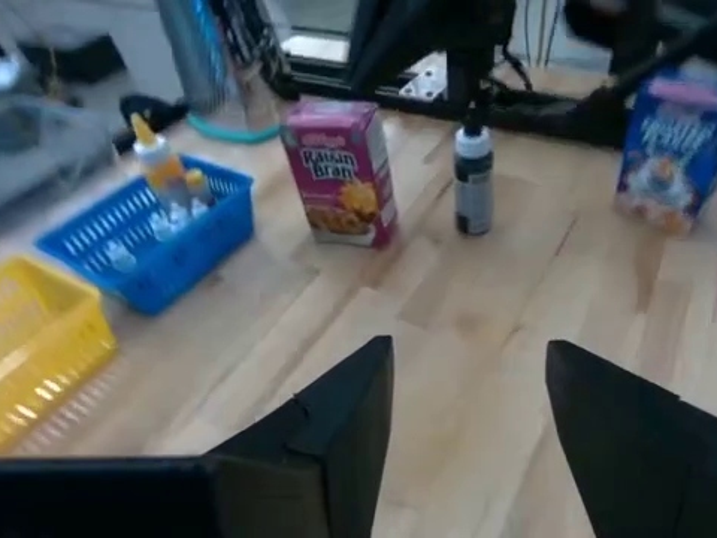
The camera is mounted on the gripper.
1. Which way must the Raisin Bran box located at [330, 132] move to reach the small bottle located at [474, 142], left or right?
Right.
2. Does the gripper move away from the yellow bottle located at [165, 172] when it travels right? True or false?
True.
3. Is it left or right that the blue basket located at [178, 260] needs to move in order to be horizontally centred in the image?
Right.
